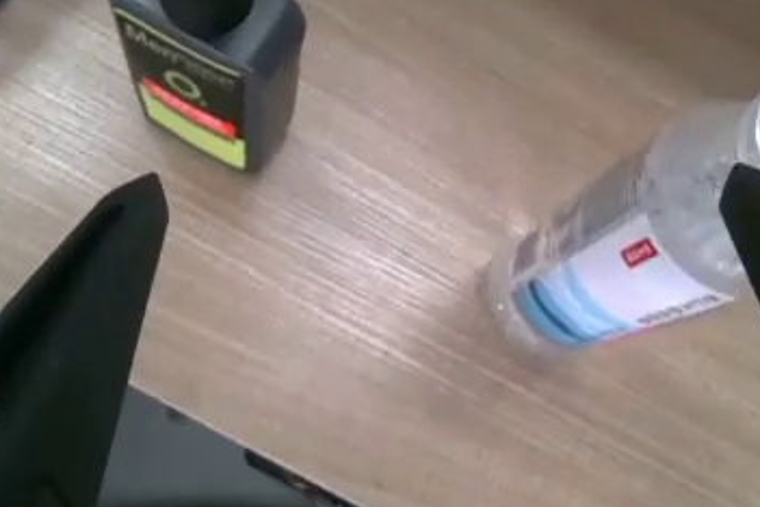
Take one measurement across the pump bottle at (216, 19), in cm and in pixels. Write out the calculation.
Actual span ≈ 7.0 cm
Endpoints: (114, 15), (304, 23)
Apparent span = √((304 - 114)² + (23 - 15)²) = 190 px
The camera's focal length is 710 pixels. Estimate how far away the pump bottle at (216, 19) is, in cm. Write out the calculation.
Distance from the camera = focal length × actual span / apparent span = 710 × 7.0 / 190 = 26.2 cm
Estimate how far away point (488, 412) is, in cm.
33.5
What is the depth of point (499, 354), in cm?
34.3
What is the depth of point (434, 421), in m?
0.328
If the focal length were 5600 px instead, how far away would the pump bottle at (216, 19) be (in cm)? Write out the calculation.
Distance from the camera = focal length × actual span / apparent span = 5600 × 7.0 / 190 = 206.3 cm
